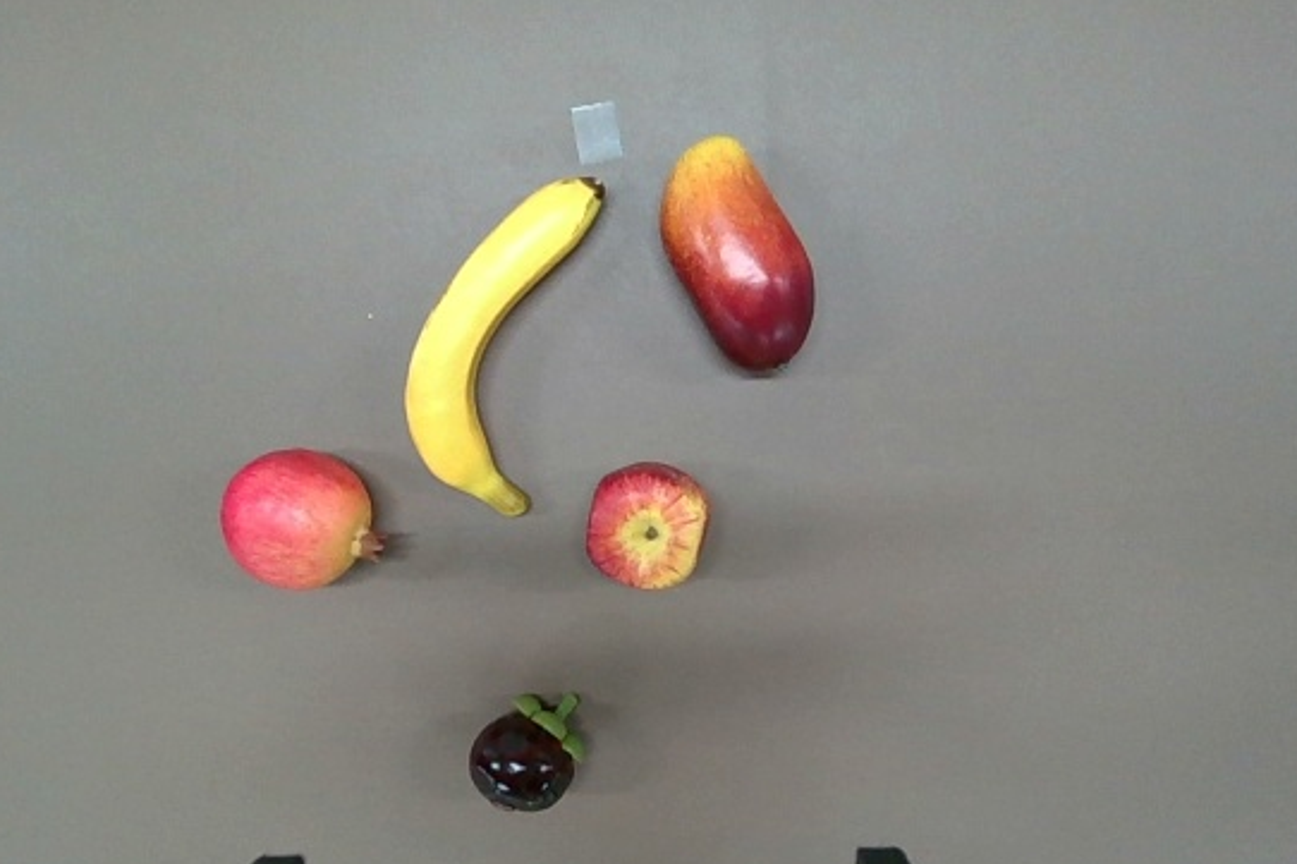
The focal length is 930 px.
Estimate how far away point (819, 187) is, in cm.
50.8
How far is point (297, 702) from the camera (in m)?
0.579
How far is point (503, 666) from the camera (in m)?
0.571
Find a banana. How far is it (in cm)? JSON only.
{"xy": [546, 226], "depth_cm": 48.2}
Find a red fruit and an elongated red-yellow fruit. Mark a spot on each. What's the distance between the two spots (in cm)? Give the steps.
Red fruit: pixel (295, 518), depth: about 48.7 cm
Elongated red-yellow fruit: pixel (738, 254), depth: about 46.3 cm
Offset in the image plane: about 26.5 cm
Depth offset = 48.7 - 46.3 = 2.4 cm
Straight-line distance = sqrt(offset in the image plane^2 + depth offset^2) = sqrt(26.5^2 + 2.4^2) = 26.6 cm
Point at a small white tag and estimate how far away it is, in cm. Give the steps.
Position in the image: (599, 142)
Edge pixels: (592, 103), (602, 162)
Apparent span = sqrt((602 - 592)^2 + (162 - 103)^2) = 60 px
Actual span: about 3.1 cm
Depth = focal length * actual span / apparent span = 930 * 3.1 / 60 = 48.0 cm
